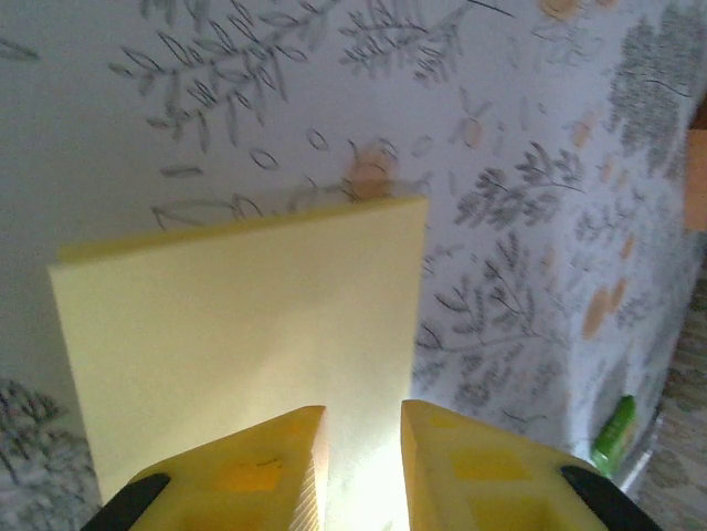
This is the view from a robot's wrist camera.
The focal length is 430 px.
1. How far away from the viewer does point 27,287 sit? I need it in m.
Point 27,287 sits 0.07 m from the camera.
2. How much distance separates the camera from point 231,457? I need it in m.
The depth of point 231,457 is 0.07 m.
3. Depth of point 198,383 from the viewer? I need it in m.
The range from the camera to point 198,383 is 0.10 m.
4. How far is point 329,231 from point 331,407? I need it in m.
The distance of point 329,231 from point 331,407 is about 0.06 m.
5. Quick one: depth of point 331,407? I need it in m.
Measured from the camera, point 331,407 is 0.13 m away.
6. how far away is point 231,457 from point 19,351
I need it in m.
In the real scene, point 19,351 and point 231,457 are separated by 0.04 m, point to point.
7. I want to know how far point 19,351 is from the camera. I need it in m.
In this image, the depth of point 19,351 is roughly 0.08 m.
